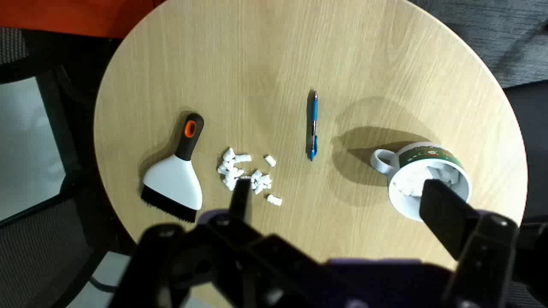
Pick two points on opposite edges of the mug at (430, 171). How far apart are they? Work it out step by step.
True span ≈ 11.6 cm
Opposite edges: (388, 190), (458, 160)
Apparent span = √((458 - 388)² + (190 - 160)²) = 76 px
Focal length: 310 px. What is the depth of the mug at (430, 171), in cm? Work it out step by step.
Depth = focal length × true span / apparent span = 310 × 11.6 / 76 = 47.3 cm
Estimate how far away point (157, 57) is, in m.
0.58
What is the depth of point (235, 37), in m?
0.54
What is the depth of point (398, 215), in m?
0.64
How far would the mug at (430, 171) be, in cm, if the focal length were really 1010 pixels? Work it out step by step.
Depth = focal length × true span / apparent span = 1010 × 11.6 / 76 = 154.2 cm
